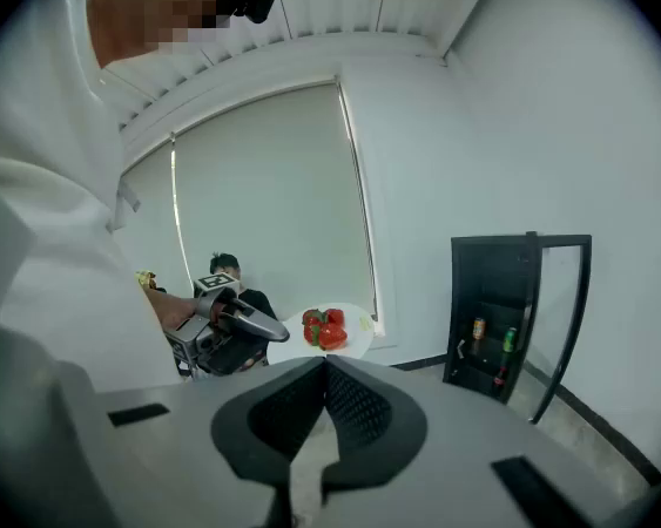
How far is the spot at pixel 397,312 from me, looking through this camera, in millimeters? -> 1255 millimeters
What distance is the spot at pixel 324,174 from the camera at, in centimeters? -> 126.2 centimeters
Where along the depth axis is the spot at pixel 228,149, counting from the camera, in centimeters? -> 132.0 centimeters
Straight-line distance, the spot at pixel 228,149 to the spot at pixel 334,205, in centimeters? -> 111.8 centimeters
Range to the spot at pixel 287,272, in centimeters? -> 141.8 centimeters
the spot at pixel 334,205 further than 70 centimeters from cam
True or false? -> true
